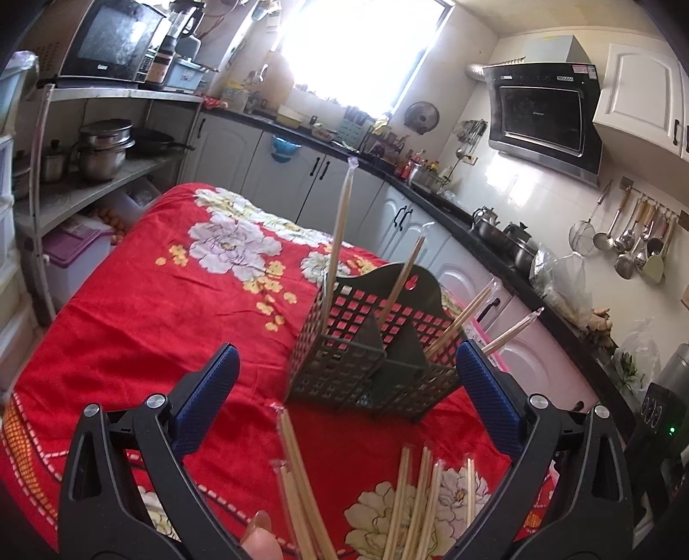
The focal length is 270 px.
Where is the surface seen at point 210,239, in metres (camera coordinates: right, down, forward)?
(-0.224, -0.059, 0.403)

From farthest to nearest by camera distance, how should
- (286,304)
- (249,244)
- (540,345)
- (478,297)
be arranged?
(540,345) → (249,244) → (286,304) → (478,297)

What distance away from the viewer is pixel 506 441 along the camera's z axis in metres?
0.061

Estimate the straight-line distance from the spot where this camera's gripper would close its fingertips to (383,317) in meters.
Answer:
0.142

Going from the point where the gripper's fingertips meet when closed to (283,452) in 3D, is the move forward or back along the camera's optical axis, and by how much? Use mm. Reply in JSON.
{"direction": "forward", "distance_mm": 65}

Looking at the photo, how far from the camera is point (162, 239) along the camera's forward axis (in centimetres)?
34.5

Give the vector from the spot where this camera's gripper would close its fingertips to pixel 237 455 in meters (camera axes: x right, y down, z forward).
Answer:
(-0.090, 0.119, 0.043)

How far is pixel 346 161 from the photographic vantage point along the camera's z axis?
5.009ft

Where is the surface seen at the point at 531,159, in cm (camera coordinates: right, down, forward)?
(106.4, -65.6, 112.3)

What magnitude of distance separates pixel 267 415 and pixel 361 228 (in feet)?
5.300

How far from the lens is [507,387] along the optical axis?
73 mm

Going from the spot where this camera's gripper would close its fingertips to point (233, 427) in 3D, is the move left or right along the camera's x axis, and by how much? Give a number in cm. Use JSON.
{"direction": "left", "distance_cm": 9.8}

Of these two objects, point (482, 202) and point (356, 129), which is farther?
point (356, 129)

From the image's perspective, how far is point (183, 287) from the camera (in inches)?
11.71

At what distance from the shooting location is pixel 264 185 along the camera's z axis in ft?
4.988

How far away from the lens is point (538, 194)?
1110 millimetres

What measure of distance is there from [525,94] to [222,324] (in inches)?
66.99

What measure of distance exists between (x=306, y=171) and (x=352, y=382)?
4.875 ft

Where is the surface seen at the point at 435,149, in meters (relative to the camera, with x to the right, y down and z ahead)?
(0.797, -1.089, 2.037)

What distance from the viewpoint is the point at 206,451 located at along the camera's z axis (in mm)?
162

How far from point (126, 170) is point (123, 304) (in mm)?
975

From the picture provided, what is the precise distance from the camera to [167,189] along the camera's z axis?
1302mm

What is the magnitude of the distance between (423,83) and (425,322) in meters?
2.293

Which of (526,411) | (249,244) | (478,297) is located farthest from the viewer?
(249,244)

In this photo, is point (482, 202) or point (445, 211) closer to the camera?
point (445, 211)

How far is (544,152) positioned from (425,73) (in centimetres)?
132.7

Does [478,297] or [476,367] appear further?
[478,297]
